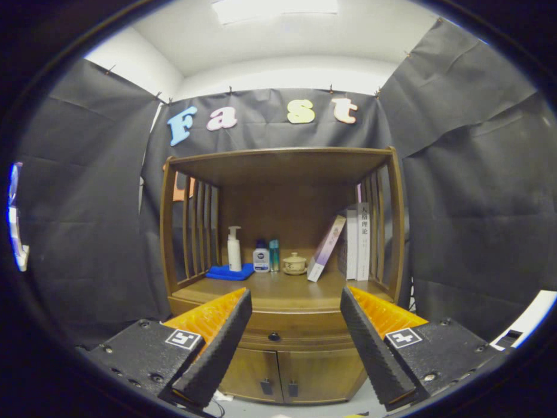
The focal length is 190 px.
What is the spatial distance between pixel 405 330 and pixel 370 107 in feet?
5.139

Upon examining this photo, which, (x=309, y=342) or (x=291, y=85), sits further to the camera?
(x=291, y=85)

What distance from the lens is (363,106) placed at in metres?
1.158

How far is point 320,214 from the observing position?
0.712 metres

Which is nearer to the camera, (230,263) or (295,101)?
(230,263)

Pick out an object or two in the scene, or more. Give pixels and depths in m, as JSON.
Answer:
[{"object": "blue cloth", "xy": [229, 275], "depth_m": 0.579}, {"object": "lidded ceramic jar", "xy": [294, 264], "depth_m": 0.626}, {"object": "countertop", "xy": [277, 289], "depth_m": 0.491}, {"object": "wooden cabinet", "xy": [283, 174], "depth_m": 0.580}, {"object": "white pump bottle", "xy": [234, 249], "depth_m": 0.655}, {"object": "small dark knob", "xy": [274, 337], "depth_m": 0.333}]

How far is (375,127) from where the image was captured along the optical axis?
111.5 centimetres

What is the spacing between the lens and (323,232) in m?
0.695

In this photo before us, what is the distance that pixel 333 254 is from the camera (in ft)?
2.260

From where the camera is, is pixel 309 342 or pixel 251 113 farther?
pixel 251 113

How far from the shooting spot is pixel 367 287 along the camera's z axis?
440mm

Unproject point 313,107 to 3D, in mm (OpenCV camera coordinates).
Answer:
(243, -866, 1222)

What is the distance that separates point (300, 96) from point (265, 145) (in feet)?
1.908

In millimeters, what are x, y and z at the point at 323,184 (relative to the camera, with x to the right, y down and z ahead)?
(168, -107, 701)

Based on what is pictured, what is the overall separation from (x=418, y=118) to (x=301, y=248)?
103.0 cm

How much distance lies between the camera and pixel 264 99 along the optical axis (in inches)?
50.29

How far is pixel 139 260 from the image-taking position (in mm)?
1004

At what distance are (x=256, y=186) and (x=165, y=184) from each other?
0.382m
